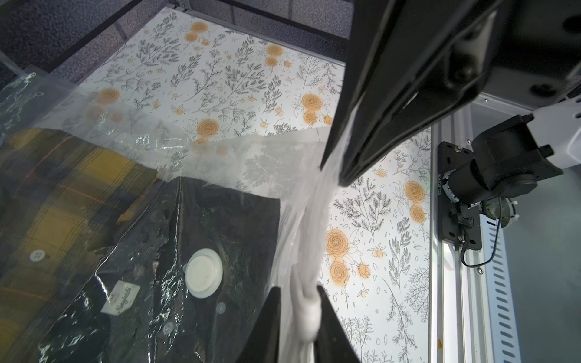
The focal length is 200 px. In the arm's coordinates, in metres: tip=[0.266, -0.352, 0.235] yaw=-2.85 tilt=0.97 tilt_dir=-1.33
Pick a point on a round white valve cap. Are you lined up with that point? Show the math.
Round white valve cap: pixel (202, 270)
Going straight down, the gripper lands at: (293, 295)
Error right in the picture: about -0.100 m
Error up in the picture: about 0.028 m
Picture right, in the arm's axes = (cos(yaw), sin(yaw)) = (cos(-2.85), sin(-2.85)) = (-0.958, -0.287)
Picture up, in the arm's axes = (-sin(yaw), cos(yaw)) = (0.287, -0.958)
Move = error right * picture right + error up * picture up = -0.100 * (-0.958, -0.287) + 0.028 * (0.287, -0.958) = (0.104, 0.002) m
New position = tip + move = (0.266, -0.352) + (0.104, 0.002) = (0.370, -0.350) m
Distance to move = sqrt(0.104^2 + 0.002^2) = 0.104 m
Lined up (within 0.02 m)? 0.104 >= 0.02, so no
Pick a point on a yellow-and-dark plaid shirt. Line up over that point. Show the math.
Yellow-and-dark plaid shirt: pixel (69, 185)
Going straight down, the gripper lands at: (293, 295)
Error right in the picture: about -0.274 m
Error up in the picture: about 0.116 m
Picture right, in the arm's axes = (cos(yaw), sin(yaw)) = (cos(-2.85), sin(-2.85)) = (-0.958, -0.287)
Picture up, in the arm's axes = (-sin(yaw), cos(yaw)) = (0.287, -0.958)
Move = error right * picture right + error up * picture up = -0.274 * (-0.958, -0.287) + 0.116 * (0.287, -0.958) = (0.296, -0.032) m
New position = tip + move = (0.266, -0.352) + (0.296, -0.032) = (0.562, -0.384) m
Distance to move = sqrt(0.296^2 + (-0.032)^2) = 0.298 m
Lined up already (within 0.02 m)? 0.298 >= 0.02, so no
